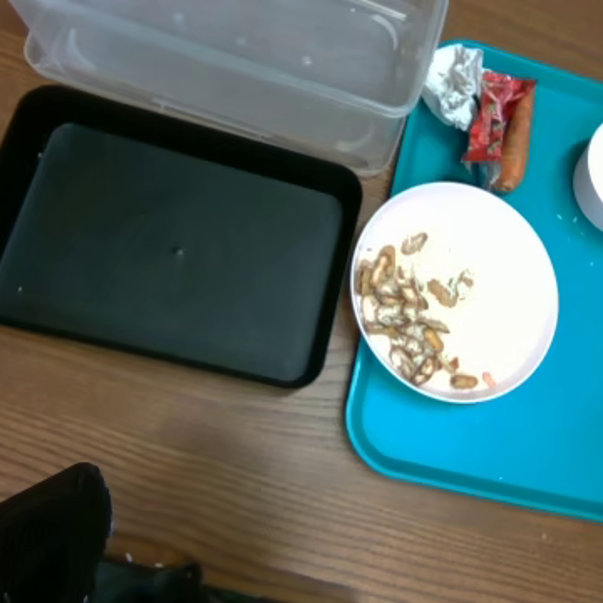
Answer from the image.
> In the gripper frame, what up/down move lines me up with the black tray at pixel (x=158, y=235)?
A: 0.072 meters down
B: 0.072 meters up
A: 0.072 meters down
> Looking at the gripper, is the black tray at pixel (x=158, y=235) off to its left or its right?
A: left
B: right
A: left
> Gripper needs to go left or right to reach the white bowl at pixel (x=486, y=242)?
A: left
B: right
B: right
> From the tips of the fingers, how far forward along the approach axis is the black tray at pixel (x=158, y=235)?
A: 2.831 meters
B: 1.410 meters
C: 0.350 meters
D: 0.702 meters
C: 0.350 meters
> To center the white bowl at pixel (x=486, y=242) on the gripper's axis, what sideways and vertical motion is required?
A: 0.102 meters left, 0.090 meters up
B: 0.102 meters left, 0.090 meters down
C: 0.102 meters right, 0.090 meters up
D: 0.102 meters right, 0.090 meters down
D: 0.102 meters right, 0.090 meters down
